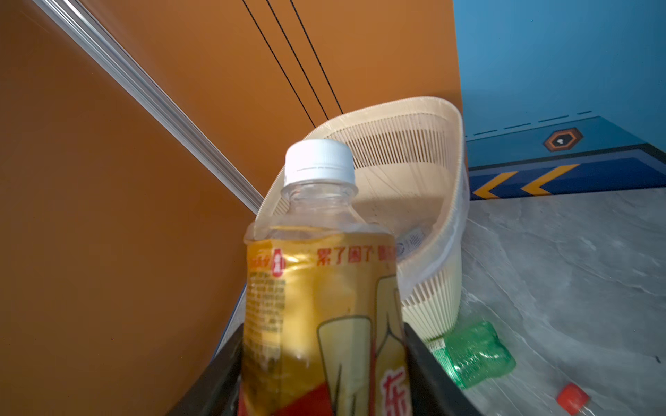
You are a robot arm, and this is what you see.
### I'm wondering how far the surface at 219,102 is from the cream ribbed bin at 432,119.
0.458 m

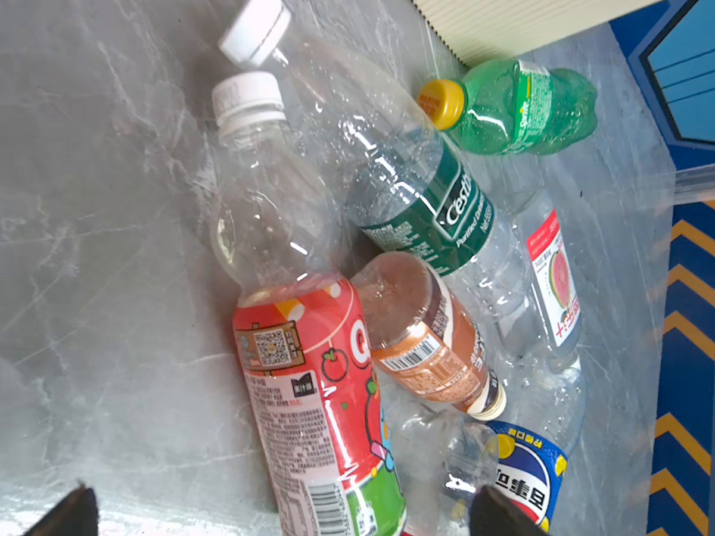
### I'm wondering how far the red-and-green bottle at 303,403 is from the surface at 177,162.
0.119 m

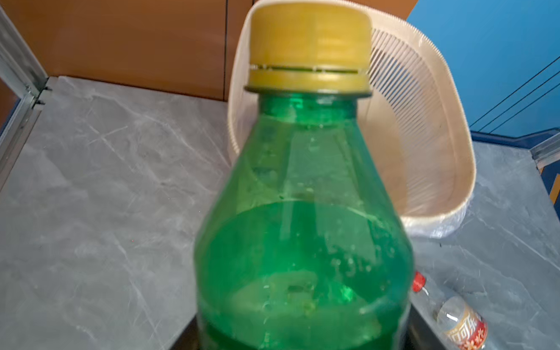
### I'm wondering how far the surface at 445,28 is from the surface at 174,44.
0.454 m

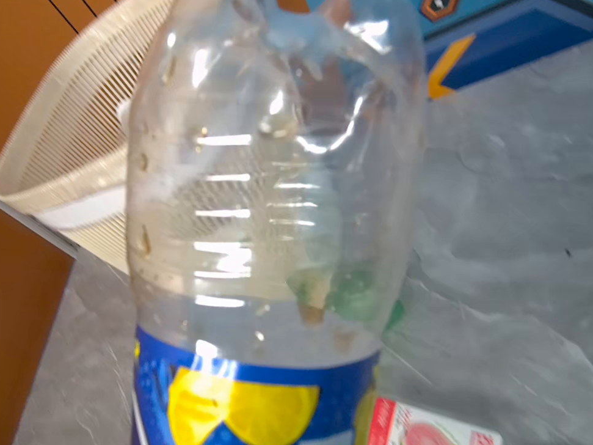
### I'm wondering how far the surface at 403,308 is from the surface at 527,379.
0.117 m

